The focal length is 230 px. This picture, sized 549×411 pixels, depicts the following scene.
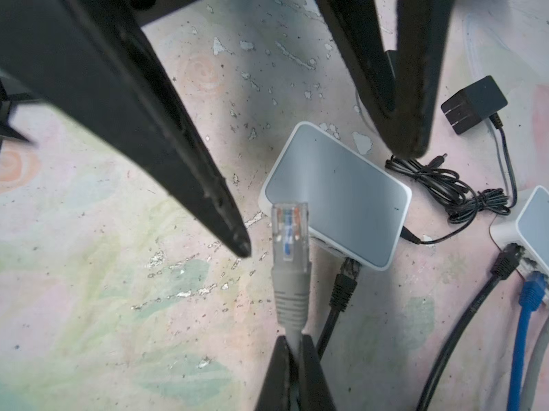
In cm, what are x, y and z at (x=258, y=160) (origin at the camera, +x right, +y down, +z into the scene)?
(-1.1, -3.2, 18.3)

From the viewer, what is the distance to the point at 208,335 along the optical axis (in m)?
0.148

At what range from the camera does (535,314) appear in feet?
0.650

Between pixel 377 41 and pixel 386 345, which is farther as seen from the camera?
pixel 386 345

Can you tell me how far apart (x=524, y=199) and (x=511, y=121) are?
4.24 inches

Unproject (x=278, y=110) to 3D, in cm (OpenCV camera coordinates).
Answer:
(0.5, -7.4, 19.7)

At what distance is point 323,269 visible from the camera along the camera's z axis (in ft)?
0.562

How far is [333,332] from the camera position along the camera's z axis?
162 mm

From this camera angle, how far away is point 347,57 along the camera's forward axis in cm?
8.0

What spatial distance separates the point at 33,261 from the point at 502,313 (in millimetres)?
354

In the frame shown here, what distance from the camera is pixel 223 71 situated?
0.642 feet

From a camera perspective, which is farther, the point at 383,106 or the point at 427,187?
the point at 427,187

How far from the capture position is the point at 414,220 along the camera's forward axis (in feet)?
0.647

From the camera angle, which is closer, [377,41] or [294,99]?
[377,41]

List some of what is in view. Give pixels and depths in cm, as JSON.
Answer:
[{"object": "black plug", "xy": [344, 281], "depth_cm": 15.7}]

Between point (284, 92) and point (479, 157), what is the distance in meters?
0.213

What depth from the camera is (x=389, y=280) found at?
179 mm

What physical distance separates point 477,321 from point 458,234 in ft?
0.236
